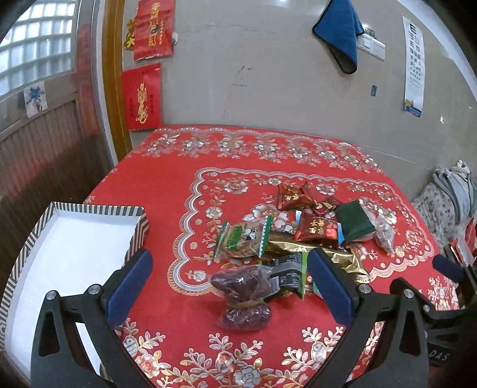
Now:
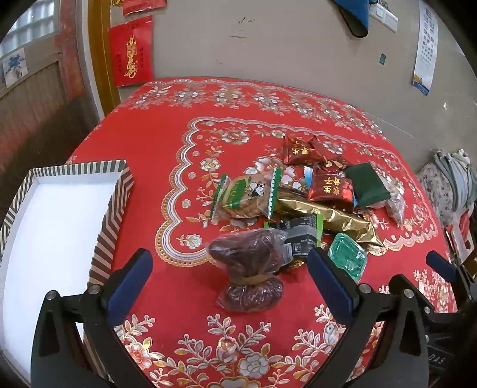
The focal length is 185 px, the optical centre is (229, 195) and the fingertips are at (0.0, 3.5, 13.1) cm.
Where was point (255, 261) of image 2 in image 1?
[247, 290]
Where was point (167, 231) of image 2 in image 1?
[177, 267]
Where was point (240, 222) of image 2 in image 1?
[237, 260]
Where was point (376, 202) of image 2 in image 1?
[362, 236]
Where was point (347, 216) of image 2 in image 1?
[331, 251]
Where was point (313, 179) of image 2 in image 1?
[300, 222]
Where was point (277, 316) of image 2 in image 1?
[268, 336]
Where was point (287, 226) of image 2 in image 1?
[276, 263]
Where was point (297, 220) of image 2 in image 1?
[284, 258]
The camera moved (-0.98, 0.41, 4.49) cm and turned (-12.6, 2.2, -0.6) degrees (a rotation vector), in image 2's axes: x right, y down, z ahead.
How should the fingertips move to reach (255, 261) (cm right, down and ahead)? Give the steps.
Match in image 1: (247, 290)
Lens distortion: too large to triangulate
Depth ≈ 12.5 cm
Right of the camera ≈ 1.9 cm
Down from the camera ≈ 4.7 cm
From the fingertips = (right, down, depth) - fingertips = (1.9, 4.7, 12.5) - (0.0, 3.5, 13.1) = (1.9, 1.2, -0.6) cm
Would closing now pinch that exact spot? maybe
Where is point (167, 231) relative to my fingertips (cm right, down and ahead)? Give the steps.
Match in image 1: (177, 267)
Lens distortion: small
Corrected for the turn = (177, 267) rotated by (12.6, -2.2, 0.6) degrees = (172, 223)
Disparity in y = 223 - 231 = -8 px, too small to triangulate
Depth ≈ 18.4 cm
Right of the camera ≈ -6.6 cm
Down from the camera ≈ 3.7 cm
From the fingertips = (right, down, depth) - fingertips = (-6.6, 3.7, 18.4) - (0.0, 3.5, 13.1) = (-6.6, 0.2, 5.3) cm
Would closing now pinch that exact spot? no
